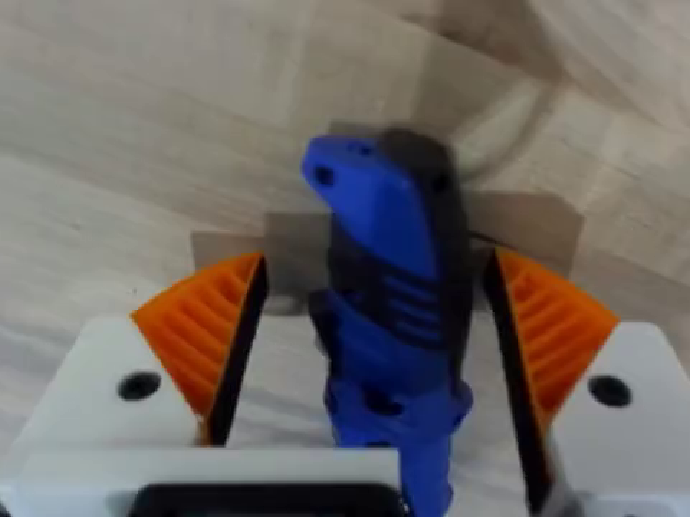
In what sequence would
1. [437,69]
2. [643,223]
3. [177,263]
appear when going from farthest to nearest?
[177,263] → [643,223] → [437,69]

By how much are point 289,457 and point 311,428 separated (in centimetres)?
16.5

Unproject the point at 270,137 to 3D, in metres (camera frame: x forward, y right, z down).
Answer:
(0.182, -0.025, -0.042)

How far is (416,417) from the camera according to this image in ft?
0.69

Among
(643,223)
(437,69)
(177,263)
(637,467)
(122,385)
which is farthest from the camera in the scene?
(177,263)

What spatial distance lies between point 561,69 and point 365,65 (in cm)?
6.1

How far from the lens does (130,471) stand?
10.4 cm

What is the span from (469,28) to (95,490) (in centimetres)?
15.3

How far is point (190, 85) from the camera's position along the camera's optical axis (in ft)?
0.57

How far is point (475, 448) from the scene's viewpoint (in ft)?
0.86

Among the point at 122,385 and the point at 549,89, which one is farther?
the point at 549,89

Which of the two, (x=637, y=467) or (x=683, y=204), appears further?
(x=683, y=204)

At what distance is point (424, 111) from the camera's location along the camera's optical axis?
17.2cm

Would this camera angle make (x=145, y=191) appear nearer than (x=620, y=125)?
No

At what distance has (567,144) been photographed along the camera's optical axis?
0.17 m

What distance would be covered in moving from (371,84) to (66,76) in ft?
0.33

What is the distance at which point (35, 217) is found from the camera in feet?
0.68

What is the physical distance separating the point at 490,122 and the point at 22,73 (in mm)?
157

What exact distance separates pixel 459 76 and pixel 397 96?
2.1 cm

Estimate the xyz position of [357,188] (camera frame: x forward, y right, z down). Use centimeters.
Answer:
(17.6, 0.4, -2.3)

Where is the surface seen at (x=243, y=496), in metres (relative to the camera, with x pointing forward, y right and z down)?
(0.098, -0.019, 0.044)

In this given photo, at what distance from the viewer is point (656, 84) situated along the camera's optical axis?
162mm

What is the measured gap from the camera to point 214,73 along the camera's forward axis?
0.17 metres
